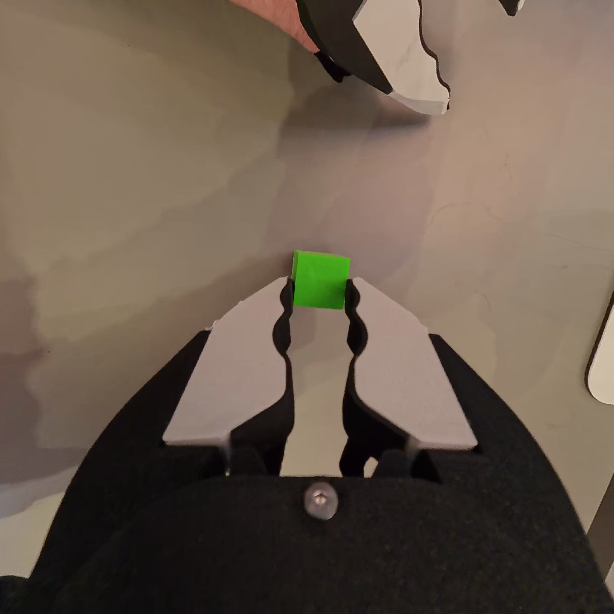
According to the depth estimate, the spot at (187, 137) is 7.3 in from the camera.
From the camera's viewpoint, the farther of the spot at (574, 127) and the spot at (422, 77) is the spot at (574, 127).
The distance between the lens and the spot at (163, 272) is 8.0 in.
